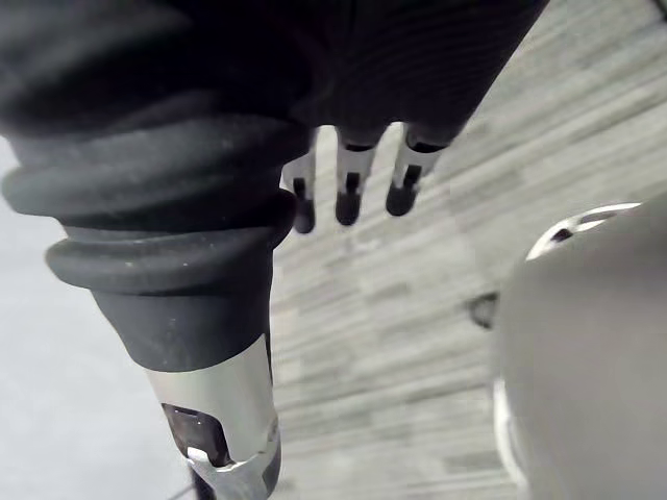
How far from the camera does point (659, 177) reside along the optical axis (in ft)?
1.467

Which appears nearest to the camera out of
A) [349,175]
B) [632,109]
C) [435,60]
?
[435,60]

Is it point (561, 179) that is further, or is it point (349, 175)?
point (561, 179)

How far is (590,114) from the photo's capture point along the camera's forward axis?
489mm

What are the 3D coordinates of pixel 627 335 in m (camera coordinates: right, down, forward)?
(0.141, 0.034, 0.144)

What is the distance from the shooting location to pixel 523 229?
0.516 metres

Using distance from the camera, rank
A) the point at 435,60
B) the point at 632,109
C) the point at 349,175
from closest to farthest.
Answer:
the point at 435,60 → the point at 349,175 → the point at 632,109

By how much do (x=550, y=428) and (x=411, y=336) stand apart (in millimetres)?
414

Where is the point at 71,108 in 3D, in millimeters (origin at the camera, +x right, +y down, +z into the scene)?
(-30, -18, 37)

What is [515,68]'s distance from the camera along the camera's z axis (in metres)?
0.542

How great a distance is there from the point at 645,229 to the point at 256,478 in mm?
215

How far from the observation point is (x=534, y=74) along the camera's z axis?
1.733 feet

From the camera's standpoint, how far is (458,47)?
5.8cm

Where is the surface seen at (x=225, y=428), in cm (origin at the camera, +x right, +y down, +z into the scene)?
(-2.3, 4.0, 7.6)

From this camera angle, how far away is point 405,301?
23.36 inches

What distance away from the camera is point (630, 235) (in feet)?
0.547

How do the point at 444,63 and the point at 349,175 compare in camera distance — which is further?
the point at 349,175

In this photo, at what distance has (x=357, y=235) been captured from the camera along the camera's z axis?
2.123ft

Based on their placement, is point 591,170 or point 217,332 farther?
point 591,170

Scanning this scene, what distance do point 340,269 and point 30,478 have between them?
649 millimetres

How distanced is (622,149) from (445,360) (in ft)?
1.400

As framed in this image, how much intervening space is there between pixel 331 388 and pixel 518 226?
0.460m

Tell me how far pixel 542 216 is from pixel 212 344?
1.925 ft
